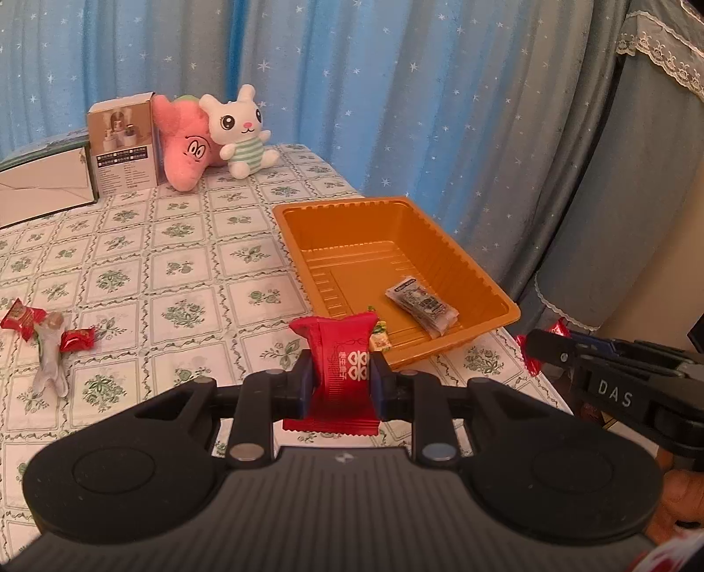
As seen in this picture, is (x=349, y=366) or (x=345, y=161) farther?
(x=345, y=161)

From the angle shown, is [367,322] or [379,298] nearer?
[367,322]

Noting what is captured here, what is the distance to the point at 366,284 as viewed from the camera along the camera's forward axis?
426 millimetres

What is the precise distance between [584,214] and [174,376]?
3.941 feet

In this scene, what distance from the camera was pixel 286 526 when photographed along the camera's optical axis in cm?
4.1

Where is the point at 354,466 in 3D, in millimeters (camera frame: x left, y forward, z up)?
(-2, 57, -37)

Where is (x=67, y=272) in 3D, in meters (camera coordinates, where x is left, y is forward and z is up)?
(0.404, 0.355, 0.008)

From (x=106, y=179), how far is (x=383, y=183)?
2.546 feet

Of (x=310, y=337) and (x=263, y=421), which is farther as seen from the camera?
(x=310, y=337)

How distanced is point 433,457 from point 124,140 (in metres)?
0.670

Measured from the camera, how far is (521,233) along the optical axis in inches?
43.62

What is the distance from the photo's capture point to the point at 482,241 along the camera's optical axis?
118.0cm

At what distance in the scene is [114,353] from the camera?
11.22 inches

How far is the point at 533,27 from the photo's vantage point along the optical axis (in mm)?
688

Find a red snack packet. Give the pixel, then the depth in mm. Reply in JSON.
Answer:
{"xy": [341, 374], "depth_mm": 136}

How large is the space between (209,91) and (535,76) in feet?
3.212

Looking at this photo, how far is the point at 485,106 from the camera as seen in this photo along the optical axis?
2.873 feet

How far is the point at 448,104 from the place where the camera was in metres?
0.859

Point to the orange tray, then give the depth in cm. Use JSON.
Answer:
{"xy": [397, 268], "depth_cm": 46.2}

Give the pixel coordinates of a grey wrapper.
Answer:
[51, 358]
